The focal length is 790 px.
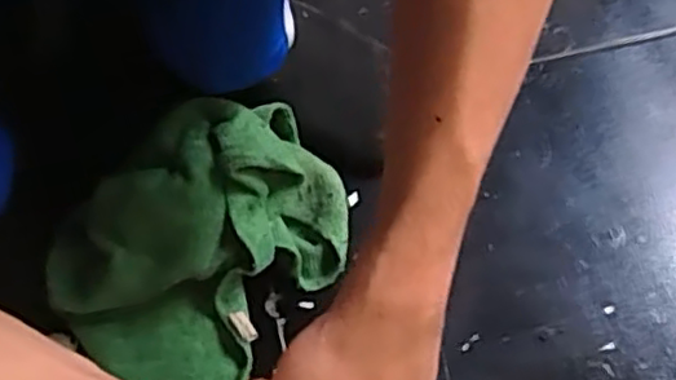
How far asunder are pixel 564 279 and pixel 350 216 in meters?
0.144

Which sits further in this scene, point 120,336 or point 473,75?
point 120,336

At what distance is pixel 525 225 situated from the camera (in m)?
0.524

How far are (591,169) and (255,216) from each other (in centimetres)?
23.6

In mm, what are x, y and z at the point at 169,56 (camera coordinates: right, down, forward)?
(-107, -85, 506)

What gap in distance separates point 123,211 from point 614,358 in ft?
1.023

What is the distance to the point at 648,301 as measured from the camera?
499 mm

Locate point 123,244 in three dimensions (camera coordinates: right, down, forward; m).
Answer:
(-0.127, 0.032, 0.476)

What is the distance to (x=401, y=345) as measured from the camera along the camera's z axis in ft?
1.016

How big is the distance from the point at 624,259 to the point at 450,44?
277 millimetres

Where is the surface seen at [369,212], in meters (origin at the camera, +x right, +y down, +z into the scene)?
(0.021, 0.015, 0.525)

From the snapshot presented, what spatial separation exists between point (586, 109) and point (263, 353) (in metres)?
0.285

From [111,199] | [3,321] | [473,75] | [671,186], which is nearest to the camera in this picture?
[473,75]

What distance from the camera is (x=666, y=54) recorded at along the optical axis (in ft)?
1.925

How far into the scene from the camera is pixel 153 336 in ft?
1.614

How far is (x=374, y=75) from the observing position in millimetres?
562

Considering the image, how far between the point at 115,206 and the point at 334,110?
0.162 metres

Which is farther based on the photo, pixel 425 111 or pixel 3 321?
pixel 3 321

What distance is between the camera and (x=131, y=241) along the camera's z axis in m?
0.473

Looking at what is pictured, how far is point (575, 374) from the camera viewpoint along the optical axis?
47.6 centimetres

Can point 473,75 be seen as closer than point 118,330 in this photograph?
Yes

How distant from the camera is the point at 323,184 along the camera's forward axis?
0.519m

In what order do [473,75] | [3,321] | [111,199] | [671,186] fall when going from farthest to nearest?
[671,186]
[111,199]
[3,321]
[473,75]
